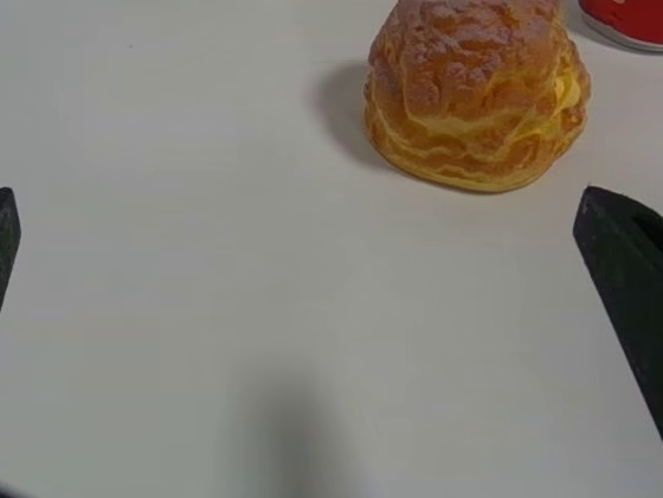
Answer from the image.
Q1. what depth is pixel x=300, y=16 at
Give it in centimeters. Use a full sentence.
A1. The range from the camera to pixel x=300, y=16 is 33.3 cm.

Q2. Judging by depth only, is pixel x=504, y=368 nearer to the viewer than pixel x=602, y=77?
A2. Yes

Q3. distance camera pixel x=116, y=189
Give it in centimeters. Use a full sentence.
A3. Pixel x=116, y=189 lies at roughly 24.9 cm from the camera.

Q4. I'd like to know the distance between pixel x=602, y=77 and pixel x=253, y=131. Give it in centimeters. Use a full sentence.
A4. The 3D distance between pixel x=602, y=77 and pixel x=253, y=131 comes to 14.5 cm.

